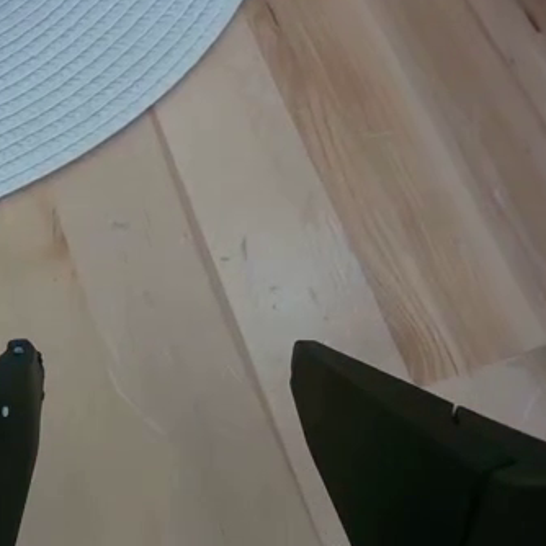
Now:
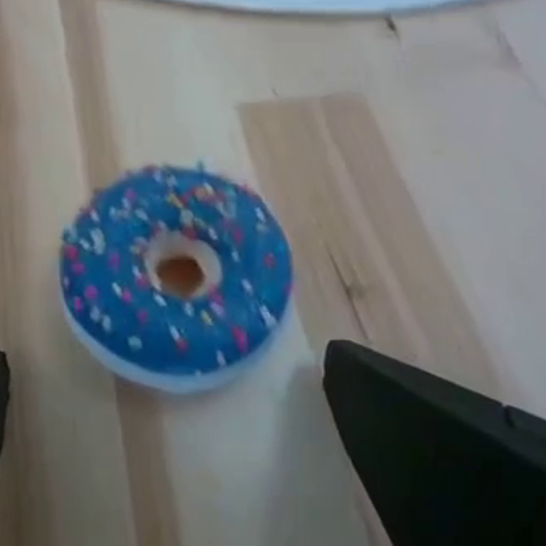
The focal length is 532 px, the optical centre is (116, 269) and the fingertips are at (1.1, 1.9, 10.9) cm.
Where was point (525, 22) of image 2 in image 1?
[78, 197]
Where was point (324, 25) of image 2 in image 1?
out of view
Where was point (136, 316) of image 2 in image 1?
out of view
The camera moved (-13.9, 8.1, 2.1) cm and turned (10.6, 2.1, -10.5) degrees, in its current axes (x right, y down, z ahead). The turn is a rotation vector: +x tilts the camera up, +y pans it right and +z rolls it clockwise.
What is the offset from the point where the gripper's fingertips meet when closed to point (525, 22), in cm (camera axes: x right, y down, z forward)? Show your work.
Same point in image 1: (78, 197)
Lens distortion: small
Without the rotation = (78, 197) rotated by (-10.6, -2.1, 10.5) degrees = (64, 288)
Parallax in x = 64 - 525 = -461 px
Pixels from centre = 64 - 116 = -52 px
Depth = (focal length * move right - pixels from centre * move ahead) / parallax = (532 * (-13.9) - (-52) * 2.1) / (-461) = (-7394.8 - (-109.2)) / (-461) = -7285.6 / (-461) = 15.8 cm
Right of the camera ~ 12.3 cm
Down from the camera ~ -7.4 cm
From the fingertips = (right, down, depth) - fingertips = (12.3, -7.4, 15.8) - (1.1, 1.9, 10.9) = (11.2, -9.3, 4.9) cm
Would closing now pinch that exact spot? no
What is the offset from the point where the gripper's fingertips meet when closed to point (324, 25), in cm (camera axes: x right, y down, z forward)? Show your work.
Same point in image 1: out of view, so can't triangulate
Depth ~ 15.4 cm
Right of the camera = (x - centre x) * depth / focal length = (324 - 116) * 15.4 / 532 = 6.0 cm
Down from the camera = (y - centre y) * depth / focal length = (25 - 269) * 15.4 / 532 = -7.1 cm
From the fingertips = (right, down, depth) - fingertips = (6.0, -7.1, 15.4) - (1.1, 1.9, 10.9) = (4.9, -9.0, 4.5) cm
Would closing now pinch that exact spot? no
